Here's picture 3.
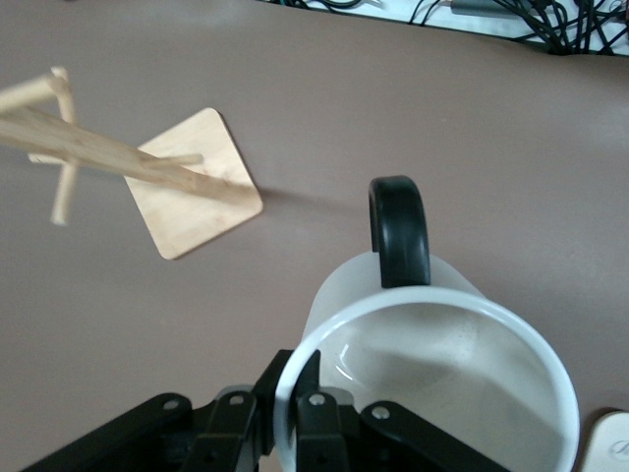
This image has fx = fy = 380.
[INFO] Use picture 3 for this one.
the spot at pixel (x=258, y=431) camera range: 9.5 cm
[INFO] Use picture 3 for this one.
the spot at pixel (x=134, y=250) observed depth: 54.0 cm
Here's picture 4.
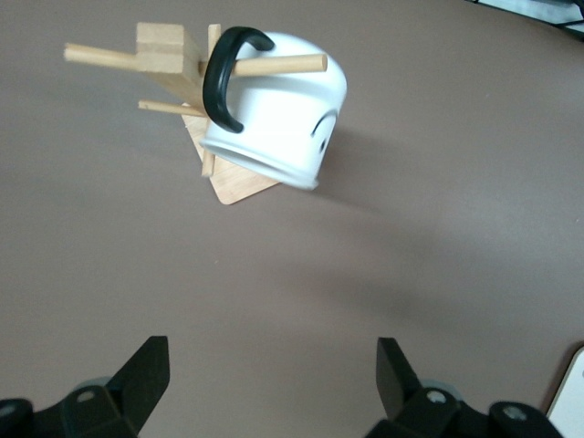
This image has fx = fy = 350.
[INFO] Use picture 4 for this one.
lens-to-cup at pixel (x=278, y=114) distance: 23.2 cm
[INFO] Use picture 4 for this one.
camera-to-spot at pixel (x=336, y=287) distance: 54.5 cm
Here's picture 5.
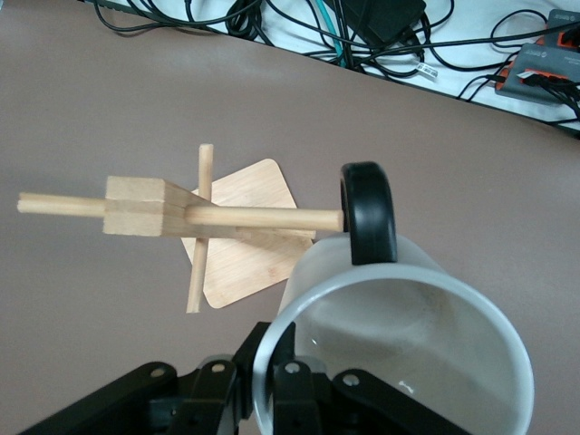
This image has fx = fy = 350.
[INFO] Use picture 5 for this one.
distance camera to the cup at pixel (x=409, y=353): 19.4 cm
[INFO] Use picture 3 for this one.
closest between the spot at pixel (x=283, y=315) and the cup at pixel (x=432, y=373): The cup at pixel (x=432, y=373)
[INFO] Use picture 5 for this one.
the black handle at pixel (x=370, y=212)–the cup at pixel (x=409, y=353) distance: 10.8 cm
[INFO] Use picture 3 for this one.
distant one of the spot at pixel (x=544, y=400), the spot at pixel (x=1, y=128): The spot at pixel (x=1, y=128)
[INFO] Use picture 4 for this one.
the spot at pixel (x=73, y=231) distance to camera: 54.5 cm
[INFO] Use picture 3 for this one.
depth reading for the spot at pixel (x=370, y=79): 49.8 cm
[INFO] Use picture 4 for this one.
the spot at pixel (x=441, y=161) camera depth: 52.0 cm
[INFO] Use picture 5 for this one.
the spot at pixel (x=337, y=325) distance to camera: 20.8 cm
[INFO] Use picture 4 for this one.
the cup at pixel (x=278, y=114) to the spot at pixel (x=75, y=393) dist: 18.5 cm
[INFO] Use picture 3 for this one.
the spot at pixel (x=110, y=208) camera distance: 54.5 cm
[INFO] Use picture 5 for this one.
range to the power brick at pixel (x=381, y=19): 48.5 cm
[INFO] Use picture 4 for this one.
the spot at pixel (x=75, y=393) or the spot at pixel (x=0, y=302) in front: The spot at pixel (x=75, y=393)
